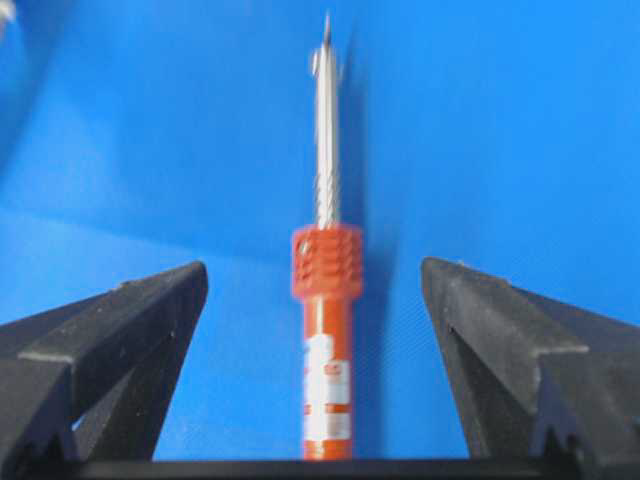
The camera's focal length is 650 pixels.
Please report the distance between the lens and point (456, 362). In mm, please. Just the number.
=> 134
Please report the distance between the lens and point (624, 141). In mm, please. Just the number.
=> 241
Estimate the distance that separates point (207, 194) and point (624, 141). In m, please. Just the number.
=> 0.159
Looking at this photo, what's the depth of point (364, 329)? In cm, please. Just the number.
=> 23.4
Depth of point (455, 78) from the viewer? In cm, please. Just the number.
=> 25.2
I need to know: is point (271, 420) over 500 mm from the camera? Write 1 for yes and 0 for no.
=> 0
